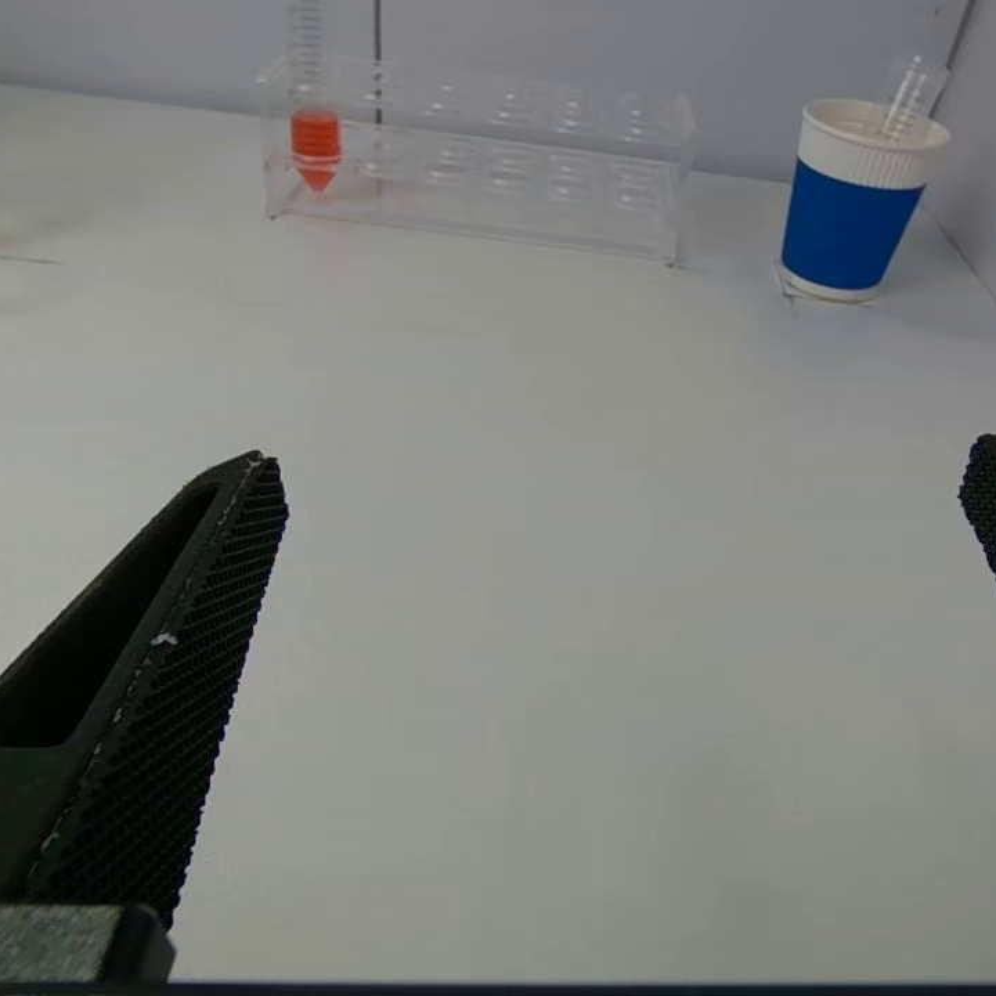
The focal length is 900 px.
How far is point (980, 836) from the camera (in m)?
0.24
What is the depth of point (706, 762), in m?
0.26
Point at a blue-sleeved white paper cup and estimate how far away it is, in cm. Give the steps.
Location: (858, 174)
Opposite edges: (849, 299), (874, 138)
Size in pixels = sqrt((874 - 849)^2 + (299 - 138)^2) = 163 px
True size ≈ 8.7 cm
Depth = focal length * true size / size in pixels = 900 * 8.7 / 163 = 48.0 cm
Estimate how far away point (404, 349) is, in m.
0.41
